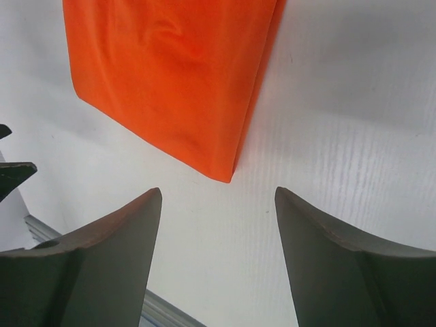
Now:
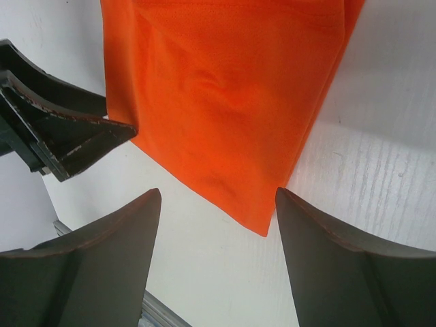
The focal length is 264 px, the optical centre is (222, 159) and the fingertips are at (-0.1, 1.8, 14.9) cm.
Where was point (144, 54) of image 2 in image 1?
[103, 10]
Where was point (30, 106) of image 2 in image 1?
out of view
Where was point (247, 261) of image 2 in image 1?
[218, 220]
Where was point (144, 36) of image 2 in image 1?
out of view
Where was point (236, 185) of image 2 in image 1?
[198, 136]
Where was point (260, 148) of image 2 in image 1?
[219, 95]
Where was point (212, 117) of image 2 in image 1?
[173, 69]
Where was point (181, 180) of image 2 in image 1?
[148, 140]
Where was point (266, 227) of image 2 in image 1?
[229, 174]
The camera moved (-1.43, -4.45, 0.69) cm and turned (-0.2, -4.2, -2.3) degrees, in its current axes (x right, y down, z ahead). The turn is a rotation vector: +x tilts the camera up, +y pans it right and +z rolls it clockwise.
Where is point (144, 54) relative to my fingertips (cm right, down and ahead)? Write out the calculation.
Match in image 1: (103, 10)
Lens distortion: small
With the camera's turn undone = (103, 10) rotated by (0.2, 4.2, 2.3) degrees = (131, 9)
Shift in y = 9 - 54 = -45 px
Pixels from centre = 9 - 159 = -150 px
Depth = (focal length * move down - pixels from centre * move ahead) / shift = (264 * (-4.45) - (-150) * 0.69) / (-45) = (-1174.8 - (-103.5)) / (-45) = -1071.3 / (-45) = 23.8 cm
Right of the camera ~ -7.1 cm
Down from the camera ~ -9.6 cm
Offset = (right, down, depth) - fingertips = (-7.1, -9.6, 23.8) - (-0.1, 1.8, 14.9) = (-7.0, -11.4, 8.9) cm
Would the fingertips close on that exact spot? no
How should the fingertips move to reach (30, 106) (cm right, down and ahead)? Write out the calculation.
Match in image 1: out of view, so can't triangulate
Estimated depth ~ 21.2 cm
Right of the camera ~ -15.7 cm
Down from the camera ~ -4.3 cm
Offset = (right, down, depth) - fingertips = (-15.7, -4.3, 21.2) - (-0.1, 1.8, 14.9) = (-15.6, -6.1, 6.3) cm
Would the fingertips close on that exact spot? no
